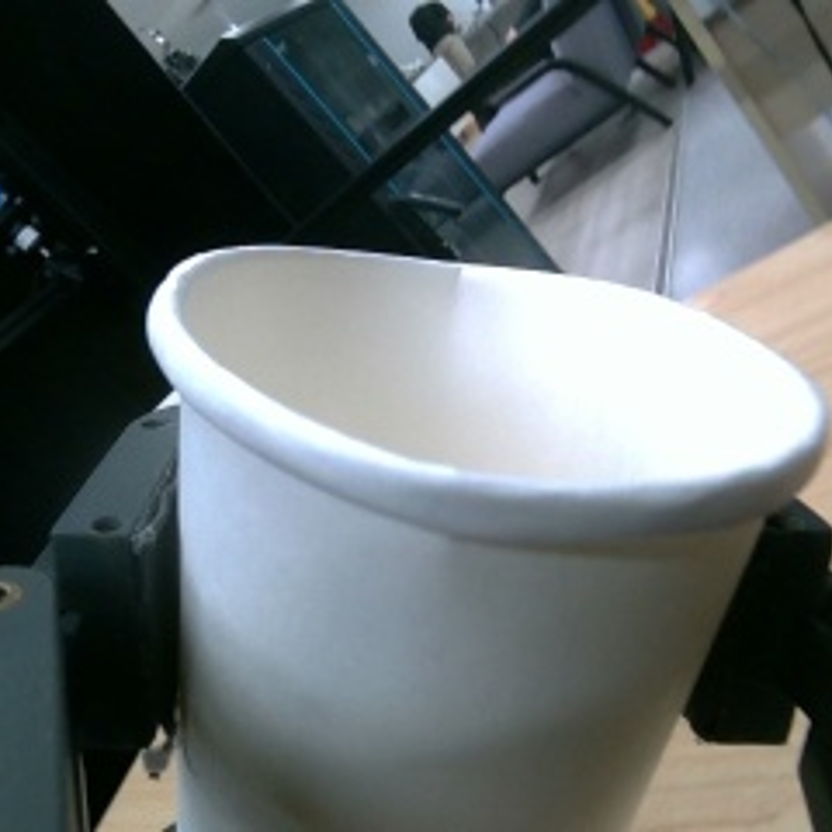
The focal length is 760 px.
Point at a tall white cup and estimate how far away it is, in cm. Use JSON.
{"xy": [497, 448], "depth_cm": 10.8}
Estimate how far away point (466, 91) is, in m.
1.050
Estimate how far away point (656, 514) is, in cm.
5.1
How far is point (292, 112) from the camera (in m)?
1.463
